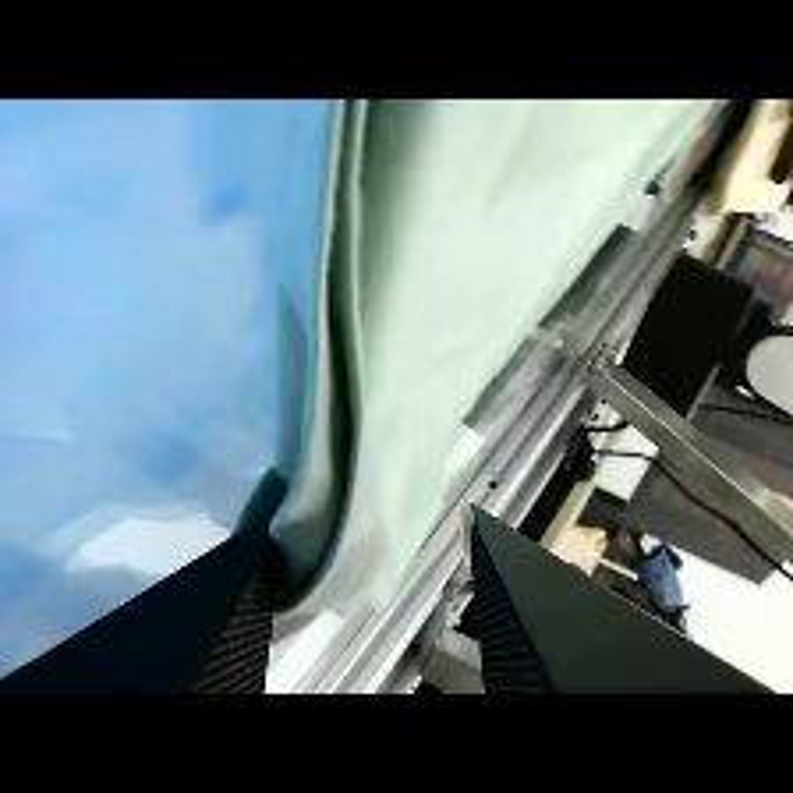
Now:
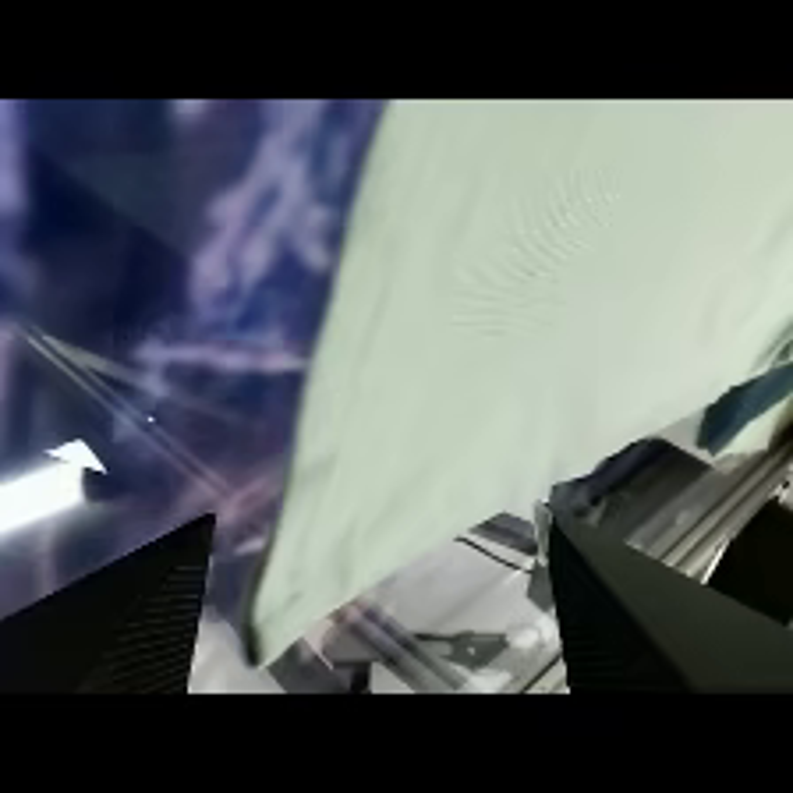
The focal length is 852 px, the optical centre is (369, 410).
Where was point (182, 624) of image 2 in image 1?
on the gripper
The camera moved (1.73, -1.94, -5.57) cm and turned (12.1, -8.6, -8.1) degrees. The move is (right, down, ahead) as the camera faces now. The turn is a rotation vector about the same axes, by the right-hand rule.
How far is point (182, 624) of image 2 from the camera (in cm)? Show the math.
Match in image 1: it moves with the camera, so can't triangulate
Depth by eye ≈ 11.1 cm
